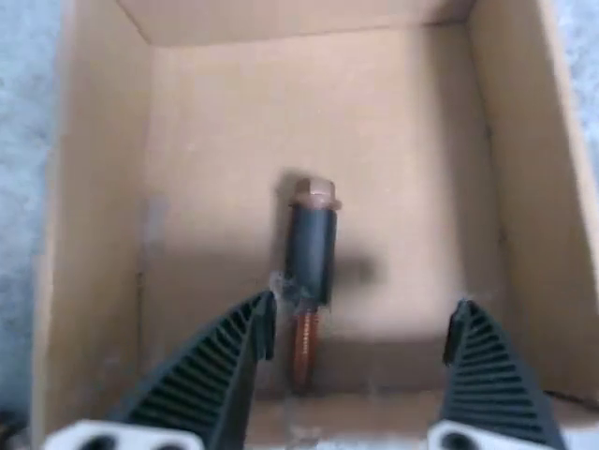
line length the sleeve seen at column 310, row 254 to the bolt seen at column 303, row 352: 3.6 centimetres
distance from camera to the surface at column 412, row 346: 16.3 centimetres
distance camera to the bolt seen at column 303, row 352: 15.6 centimetres
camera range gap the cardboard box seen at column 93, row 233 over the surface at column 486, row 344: 4.1 centimetres
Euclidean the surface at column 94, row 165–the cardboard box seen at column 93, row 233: 2.3 centimetres
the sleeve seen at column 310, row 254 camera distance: 15.7 centimetres
